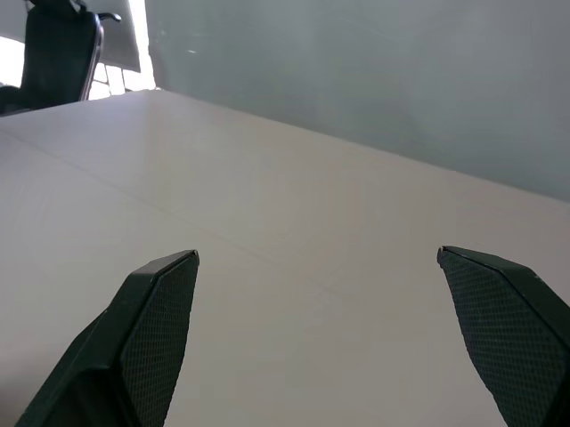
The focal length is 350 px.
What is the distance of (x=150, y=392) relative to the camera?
68 mm

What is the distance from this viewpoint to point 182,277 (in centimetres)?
9.0

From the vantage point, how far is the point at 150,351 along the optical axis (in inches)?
2.70

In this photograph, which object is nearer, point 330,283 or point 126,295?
point 126,295

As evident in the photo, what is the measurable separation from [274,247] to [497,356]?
0.313 metres

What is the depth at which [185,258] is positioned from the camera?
0.097 metres

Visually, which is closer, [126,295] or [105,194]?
[126,295]

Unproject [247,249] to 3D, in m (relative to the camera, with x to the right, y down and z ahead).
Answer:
(-0.037, 0.037, 0.379)

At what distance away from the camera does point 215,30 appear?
873 millimetres

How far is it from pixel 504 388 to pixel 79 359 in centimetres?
8.4

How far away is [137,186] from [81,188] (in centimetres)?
7.5

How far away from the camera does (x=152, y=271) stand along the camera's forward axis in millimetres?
79

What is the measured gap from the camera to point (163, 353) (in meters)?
0.075

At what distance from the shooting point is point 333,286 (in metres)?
0.339

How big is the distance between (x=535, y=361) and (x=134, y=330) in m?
0.075

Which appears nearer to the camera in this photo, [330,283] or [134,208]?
[330,283]

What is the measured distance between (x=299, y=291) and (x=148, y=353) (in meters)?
0.271

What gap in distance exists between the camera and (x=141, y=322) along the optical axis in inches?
2.59

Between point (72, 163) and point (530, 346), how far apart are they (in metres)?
0.607

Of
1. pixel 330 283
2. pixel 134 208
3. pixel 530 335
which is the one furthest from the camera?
pixel 134 208

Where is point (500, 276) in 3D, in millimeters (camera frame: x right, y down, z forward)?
(48, 13, 76)

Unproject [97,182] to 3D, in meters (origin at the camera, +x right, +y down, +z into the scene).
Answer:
(-0.257, -0.045, 0.489)

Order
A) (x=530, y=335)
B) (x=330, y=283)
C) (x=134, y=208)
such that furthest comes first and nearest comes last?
(x=134, y=208) > (x=330, y=283) > (x=530, y=335)
